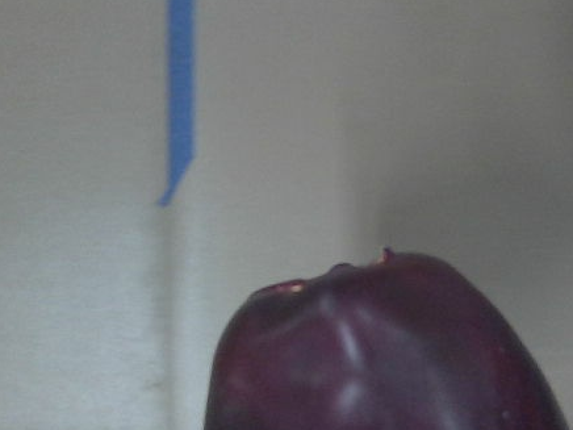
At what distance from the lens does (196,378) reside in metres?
0.245

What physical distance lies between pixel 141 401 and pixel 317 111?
13.4 centimetres

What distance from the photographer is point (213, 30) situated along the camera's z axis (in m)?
0.232

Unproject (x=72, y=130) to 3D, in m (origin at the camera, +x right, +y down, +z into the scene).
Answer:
(-0.080, -0.031, 0.239)

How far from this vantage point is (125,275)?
0.243 m

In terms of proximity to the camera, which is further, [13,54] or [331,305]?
[13,54]

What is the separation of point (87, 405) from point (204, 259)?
77mm

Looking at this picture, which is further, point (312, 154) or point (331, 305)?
point (312, 154)

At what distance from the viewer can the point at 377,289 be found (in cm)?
18.0

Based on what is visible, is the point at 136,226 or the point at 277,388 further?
the point at 136,226

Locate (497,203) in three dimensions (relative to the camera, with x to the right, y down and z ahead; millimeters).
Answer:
(81, -5, 230)

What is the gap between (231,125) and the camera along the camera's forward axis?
0.769 ft

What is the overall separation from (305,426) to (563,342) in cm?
13.1

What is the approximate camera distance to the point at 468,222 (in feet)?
0.758

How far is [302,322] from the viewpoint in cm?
17.3

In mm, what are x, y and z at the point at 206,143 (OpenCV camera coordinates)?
(-30, -27, 236)

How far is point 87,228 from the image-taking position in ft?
0.794

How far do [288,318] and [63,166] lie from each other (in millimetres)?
117

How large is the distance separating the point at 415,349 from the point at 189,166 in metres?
0.117

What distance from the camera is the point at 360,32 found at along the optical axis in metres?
0.228

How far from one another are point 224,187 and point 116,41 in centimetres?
6.6
